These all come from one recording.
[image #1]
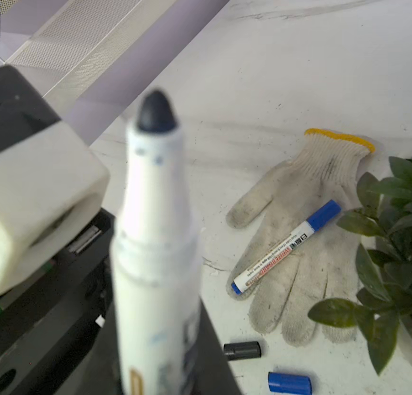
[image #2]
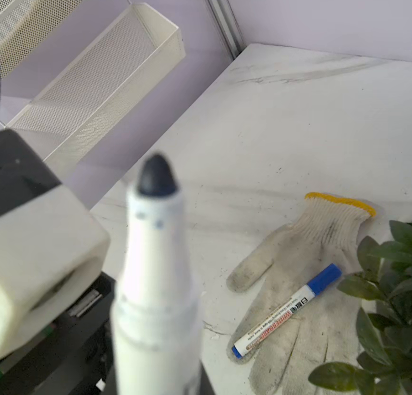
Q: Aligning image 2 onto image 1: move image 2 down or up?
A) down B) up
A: B
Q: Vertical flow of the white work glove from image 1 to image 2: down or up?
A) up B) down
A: B
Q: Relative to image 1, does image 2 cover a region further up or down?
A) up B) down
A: A
